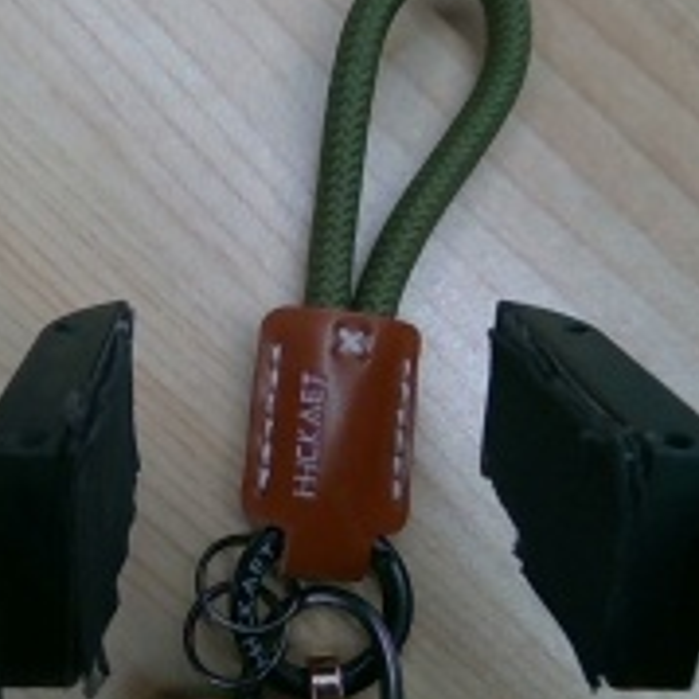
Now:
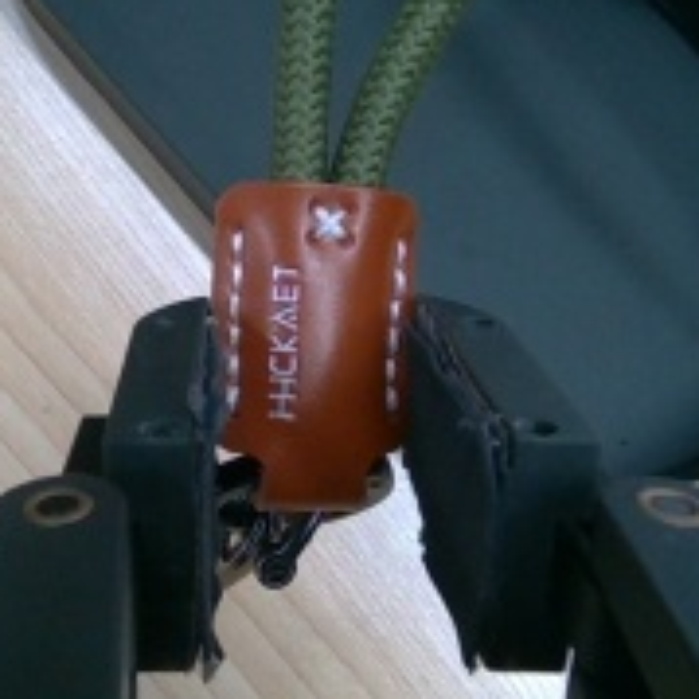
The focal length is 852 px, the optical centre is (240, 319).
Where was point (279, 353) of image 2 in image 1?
moved
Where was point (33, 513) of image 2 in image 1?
on the gripper
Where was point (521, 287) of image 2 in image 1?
out of view
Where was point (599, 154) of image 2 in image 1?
out of view
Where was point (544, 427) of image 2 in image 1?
on the gripper
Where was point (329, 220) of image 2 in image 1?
moved
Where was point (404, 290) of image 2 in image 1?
on the gripper
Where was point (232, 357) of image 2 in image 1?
on the gripper
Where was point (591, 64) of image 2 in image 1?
out of view
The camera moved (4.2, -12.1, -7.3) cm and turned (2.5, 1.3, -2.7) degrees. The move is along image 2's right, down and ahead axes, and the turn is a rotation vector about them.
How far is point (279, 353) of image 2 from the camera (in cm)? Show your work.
Same point in image 1: it moved, so can't triangulate
Depth by eye ≈ 8.6 cm
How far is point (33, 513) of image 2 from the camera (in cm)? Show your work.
Same point in image 1: it moves with the camera, so can't triangulate
Depth by eye ≈ 6.8 cm
